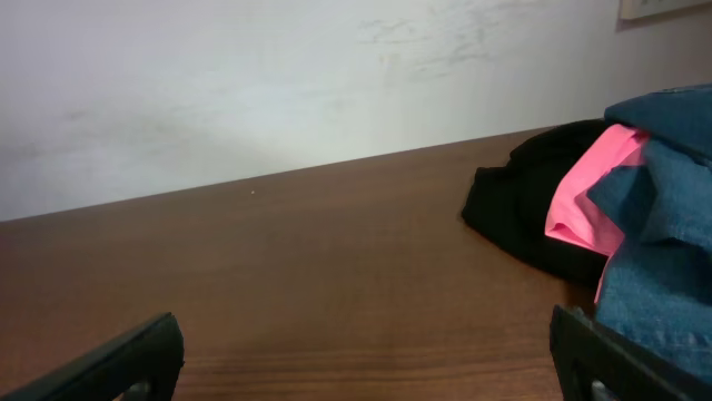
Query: The black garment at column 505, row 211 — how far ahead of the fingertips along the approach axis?
Result: 25.9cm
Query: The pink garment at column 580, row 224: nearer than 70cm to the end effector's fingertips?
Result: yes
Query: The black garment at column 505, row 211, left or right of the fingertips, and how much?
Result: 15.4cm to the right
